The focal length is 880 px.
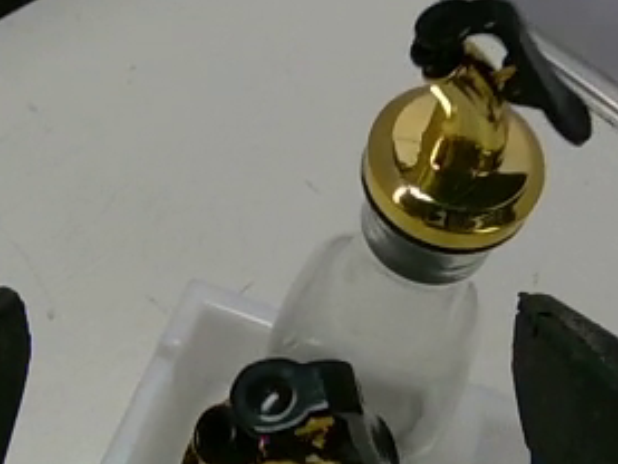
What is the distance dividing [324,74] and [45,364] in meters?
0.237

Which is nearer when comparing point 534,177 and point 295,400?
point 295,400

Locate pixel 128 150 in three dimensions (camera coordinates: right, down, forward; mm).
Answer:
(-101, -46, 486)

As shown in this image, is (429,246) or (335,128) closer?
(429,246)

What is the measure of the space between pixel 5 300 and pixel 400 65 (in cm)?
43.1

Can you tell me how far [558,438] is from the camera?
123 mm

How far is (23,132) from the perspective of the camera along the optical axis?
48.3 centimetres

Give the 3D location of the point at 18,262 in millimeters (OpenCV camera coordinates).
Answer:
(-147, 15, 443)

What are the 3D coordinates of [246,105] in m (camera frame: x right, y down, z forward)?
(-0.037, -0.074, 0.511)

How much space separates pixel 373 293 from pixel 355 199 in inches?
11.14

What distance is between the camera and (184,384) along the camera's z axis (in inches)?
13.99

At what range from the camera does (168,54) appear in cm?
52.5

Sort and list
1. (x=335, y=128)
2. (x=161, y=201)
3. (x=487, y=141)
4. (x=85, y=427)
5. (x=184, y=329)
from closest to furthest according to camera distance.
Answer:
1. (x=487, y=141)
2. (x=184, y=329)
3. (x=85, y=427)
4. (x=161, y=201)
5. (x=335, y=128)

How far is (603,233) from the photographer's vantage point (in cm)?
49.4

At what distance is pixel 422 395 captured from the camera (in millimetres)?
229

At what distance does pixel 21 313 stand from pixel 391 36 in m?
0.440

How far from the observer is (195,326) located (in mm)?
354

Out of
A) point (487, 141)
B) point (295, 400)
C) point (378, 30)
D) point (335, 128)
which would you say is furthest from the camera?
point (378, 30)

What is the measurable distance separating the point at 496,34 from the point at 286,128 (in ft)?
1.224

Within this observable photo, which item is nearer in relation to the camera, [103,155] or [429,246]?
[429,246]

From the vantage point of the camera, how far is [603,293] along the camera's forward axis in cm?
47.4

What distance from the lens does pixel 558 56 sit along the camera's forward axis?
599 millimetres

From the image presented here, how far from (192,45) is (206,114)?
0.054m
